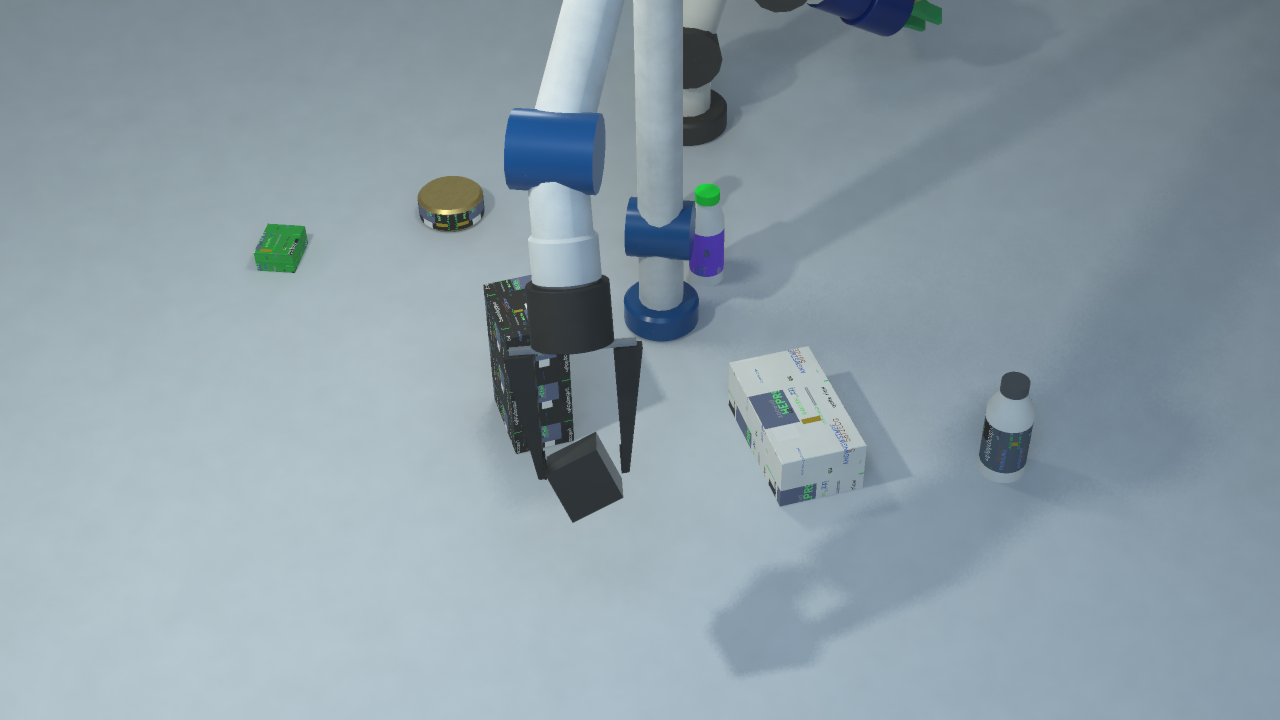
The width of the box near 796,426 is 0.11 m.
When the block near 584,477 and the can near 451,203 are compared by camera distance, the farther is the can.
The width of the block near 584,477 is 0.06 m.
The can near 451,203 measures 0.08 m across.
